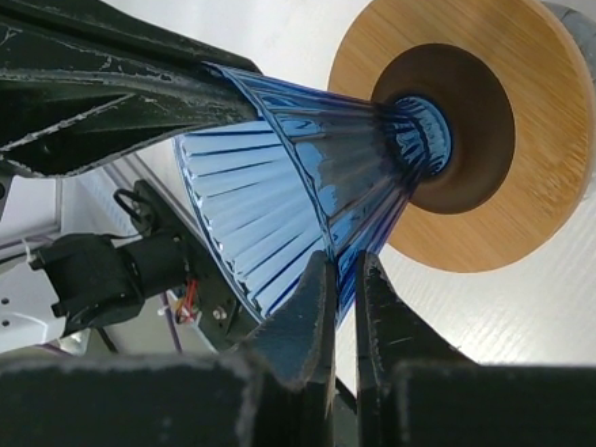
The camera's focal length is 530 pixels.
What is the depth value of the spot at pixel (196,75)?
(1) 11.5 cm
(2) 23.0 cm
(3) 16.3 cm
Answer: (3)
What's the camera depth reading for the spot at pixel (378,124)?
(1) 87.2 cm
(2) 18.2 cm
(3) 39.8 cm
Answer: (2)
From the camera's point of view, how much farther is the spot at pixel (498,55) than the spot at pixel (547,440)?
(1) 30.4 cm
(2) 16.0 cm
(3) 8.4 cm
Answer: (2)
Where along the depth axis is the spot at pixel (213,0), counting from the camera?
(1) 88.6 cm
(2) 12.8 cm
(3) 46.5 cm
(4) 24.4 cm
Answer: (3)
